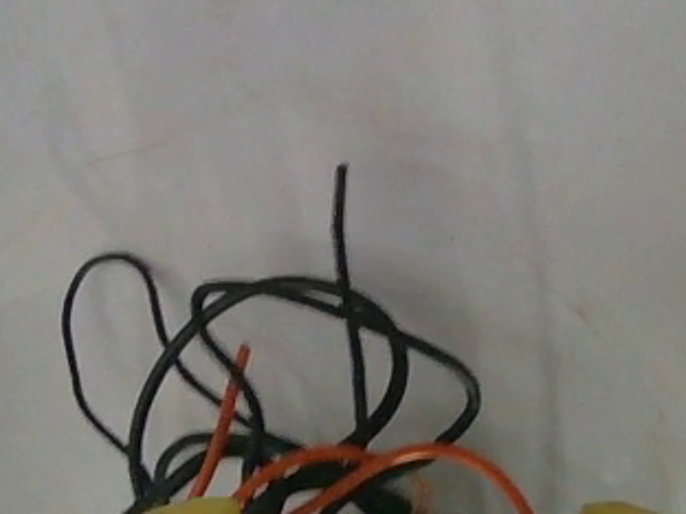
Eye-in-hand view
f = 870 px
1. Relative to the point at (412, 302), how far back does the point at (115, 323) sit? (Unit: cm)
The point at (115, 323) is 5.5cm farther back.
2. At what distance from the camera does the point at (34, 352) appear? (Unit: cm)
I'd estimate 22.1cm.
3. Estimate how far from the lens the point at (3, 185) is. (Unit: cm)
21.6cm, roughly.
